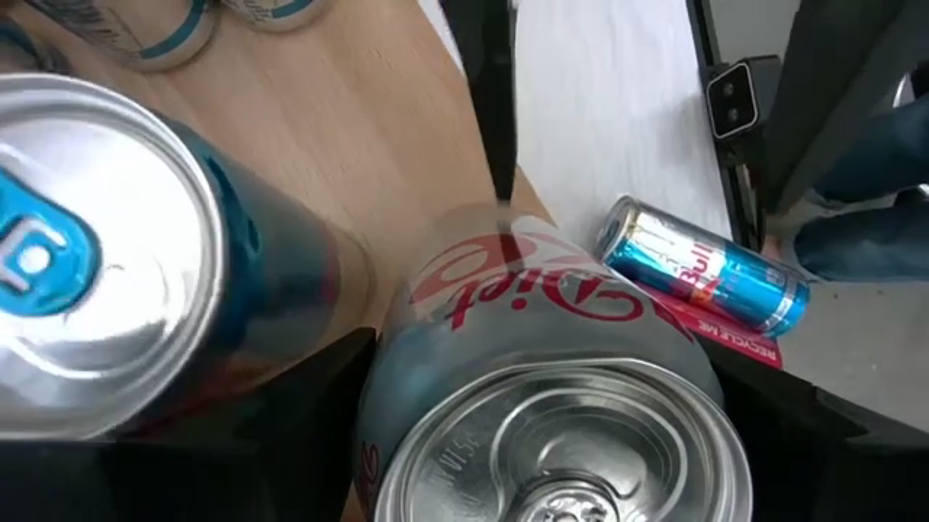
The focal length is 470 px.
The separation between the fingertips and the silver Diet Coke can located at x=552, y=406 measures 1.8 in.
